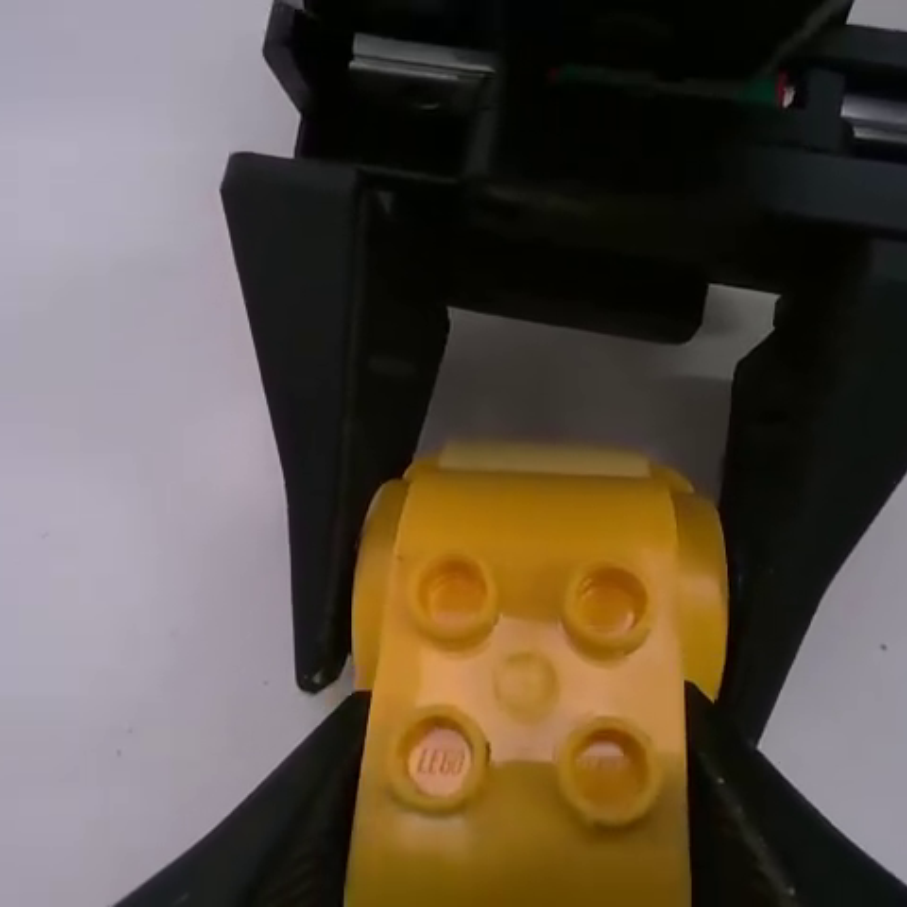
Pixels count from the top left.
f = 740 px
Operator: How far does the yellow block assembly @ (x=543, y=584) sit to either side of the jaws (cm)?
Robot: I'd say 0.2 cm right.
